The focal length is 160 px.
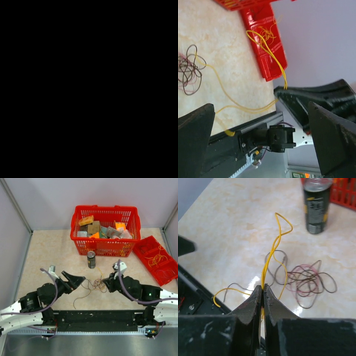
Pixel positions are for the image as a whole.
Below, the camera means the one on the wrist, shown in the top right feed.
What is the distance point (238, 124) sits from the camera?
0.538 m

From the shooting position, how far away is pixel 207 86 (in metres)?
0.431

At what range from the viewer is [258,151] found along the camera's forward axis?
62.2cm

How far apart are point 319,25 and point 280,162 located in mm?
695

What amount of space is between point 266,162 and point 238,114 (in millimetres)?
275

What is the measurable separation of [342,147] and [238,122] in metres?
0.479

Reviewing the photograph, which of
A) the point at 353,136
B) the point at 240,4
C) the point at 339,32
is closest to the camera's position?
the point at 353,136

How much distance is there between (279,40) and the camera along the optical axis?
30.26 inches

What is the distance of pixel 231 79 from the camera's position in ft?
1.730

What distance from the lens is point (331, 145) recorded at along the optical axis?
100mm

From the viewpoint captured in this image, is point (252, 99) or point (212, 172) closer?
point (212, 172)

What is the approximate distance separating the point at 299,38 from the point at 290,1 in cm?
20.3

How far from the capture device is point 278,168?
0.765 metres

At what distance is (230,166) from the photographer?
18.59 inches

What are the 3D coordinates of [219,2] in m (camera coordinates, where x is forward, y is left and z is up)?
(0.493, 0.149, 0.272)

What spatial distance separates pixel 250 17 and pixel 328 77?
447 millimetres

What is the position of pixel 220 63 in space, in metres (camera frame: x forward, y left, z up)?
(0.489, 0.145, 0.077)

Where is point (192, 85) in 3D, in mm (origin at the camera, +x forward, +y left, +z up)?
(388, 185, 9)

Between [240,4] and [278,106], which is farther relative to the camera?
[278,106]

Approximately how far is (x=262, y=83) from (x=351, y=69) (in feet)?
1.330

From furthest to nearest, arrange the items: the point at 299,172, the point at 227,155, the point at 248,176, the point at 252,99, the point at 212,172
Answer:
1. the point at 299,172
2. the point at 252,99
3. the point at 248,176
4. the point at 227,155
5. the point at 212,172

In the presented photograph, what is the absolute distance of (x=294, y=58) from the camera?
843mm

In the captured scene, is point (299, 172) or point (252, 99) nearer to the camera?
point (252, 99)
